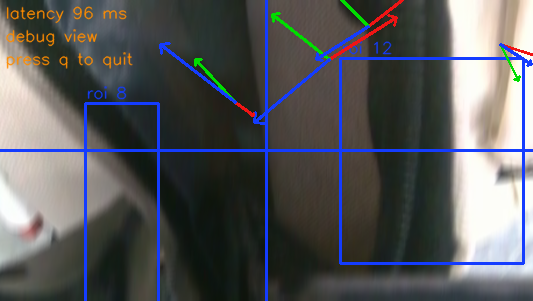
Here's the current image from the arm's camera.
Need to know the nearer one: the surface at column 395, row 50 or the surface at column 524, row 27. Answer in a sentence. From the camera's viewpoint, the closer of the surface at column 395, row 50 and the surface at column 524, row 27 is the surface at column 395, row 50.
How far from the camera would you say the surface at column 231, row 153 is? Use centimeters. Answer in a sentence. The surface at column 231, row 153 has a depth from the camera of 12.9 cm.
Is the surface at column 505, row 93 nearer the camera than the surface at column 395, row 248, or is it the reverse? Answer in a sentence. Looking at the surface at column 505, row 93 and the surface at column 395, row 248, the camera sits closer to the surface at column 395, row 248.
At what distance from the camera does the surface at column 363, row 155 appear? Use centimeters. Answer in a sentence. From where the picture was taken, the surface at column 363, row 155 is about 9.5 cm away.
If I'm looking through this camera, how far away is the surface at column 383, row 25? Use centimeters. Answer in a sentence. Along the camera's viewing axis, the surface at column 383, row 25 is 8.2 cm out.
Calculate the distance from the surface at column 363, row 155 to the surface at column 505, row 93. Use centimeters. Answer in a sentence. distance from the surface at column 363, row 155 to the surface at column 505, row 93 is roughly 14.6 cm
